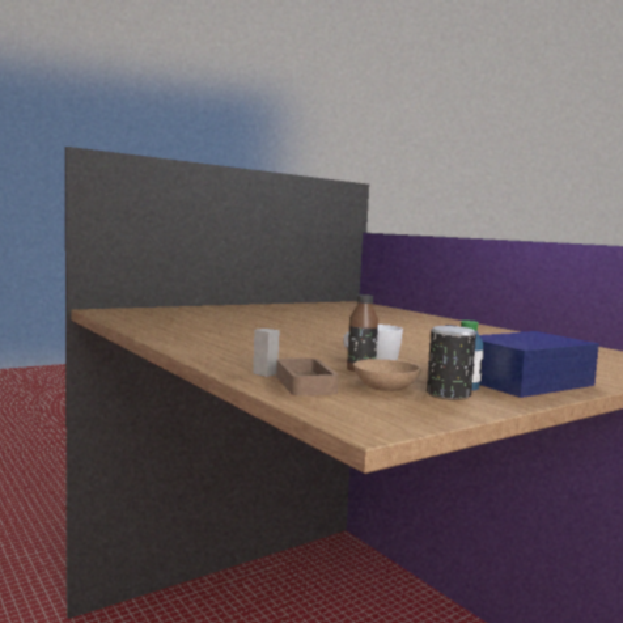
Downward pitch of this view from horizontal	7°
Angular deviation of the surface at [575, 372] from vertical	0°
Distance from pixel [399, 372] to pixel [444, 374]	0.126m
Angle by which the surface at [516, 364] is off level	89°
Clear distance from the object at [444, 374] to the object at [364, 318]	0.154m
